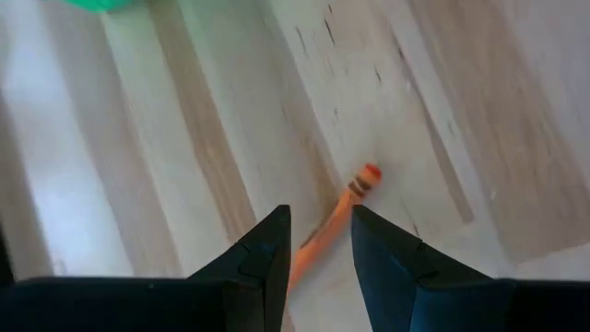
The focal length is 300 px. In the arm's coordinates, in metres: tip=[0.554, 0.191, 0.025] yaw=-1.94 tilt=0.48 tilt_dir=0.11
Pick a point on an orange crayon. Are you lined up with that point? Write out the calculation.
Orange crayon: pixel (355, 188)
Spot straight below the gripper: (332, 215)
Offset right in the image ≈ 0.011 m
Offset up in the image ≈ 0.012 m
Image right, in the arm's axes = (cos(yaw), sin(yaw)) = (cos(-1.94), sin(-1.94)) = (-0.361, -0.933)
Image up, in the arm's axes = (-sin(yaw), cos(yaw)) = (0.933, -0.361)
Move = offset right × image right + offset up × image up = 0.011 × (-0.361, -0.933) + 0.012 × (0.933, -0.361) = (0.007, -0.015) m
New position = tip + move = (0.554, 0.191) + (0.007, -0.015) = (0.561, 0.176) m
Length of the move = √(0.007² + (-0.015)²) = 0.017 m
Lined up (within 0.02 m)? 0.017 < 0.02, so yes
